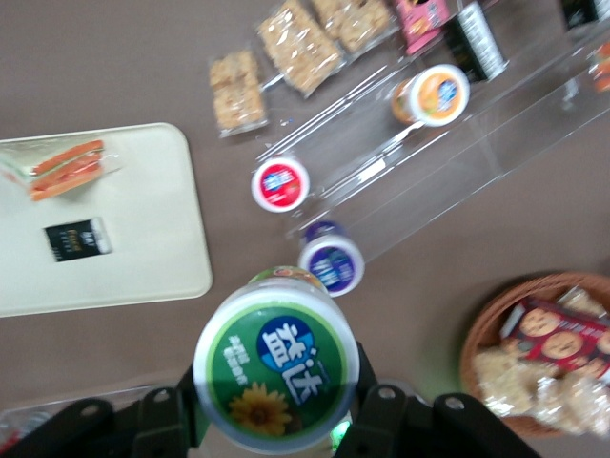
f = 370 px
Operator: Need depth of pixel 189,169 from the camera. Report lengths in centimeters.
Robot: 53.0 cm
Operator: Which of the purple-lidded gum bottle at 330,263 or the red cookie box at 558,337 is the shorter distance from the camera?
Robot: The purple-lidded gum bottle
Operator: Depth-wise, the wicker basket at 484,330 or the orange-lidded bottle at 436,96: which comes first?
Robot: The orange-lidded bottle
